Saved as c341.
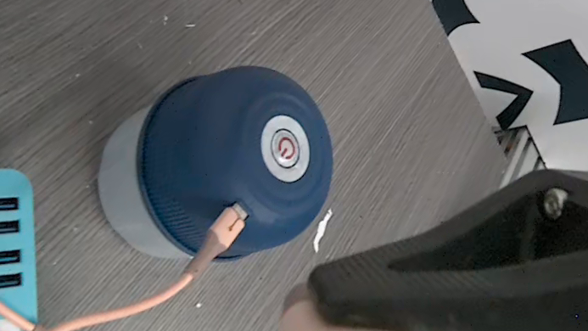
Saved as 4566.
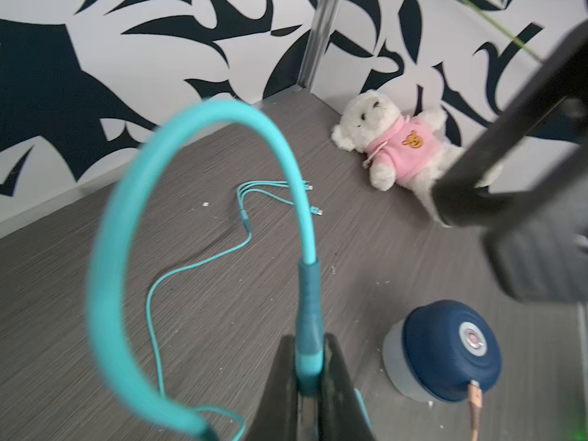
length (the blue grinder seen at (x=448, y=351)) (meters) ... 0.126
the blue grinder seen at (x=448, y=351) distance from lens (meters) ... 0.260
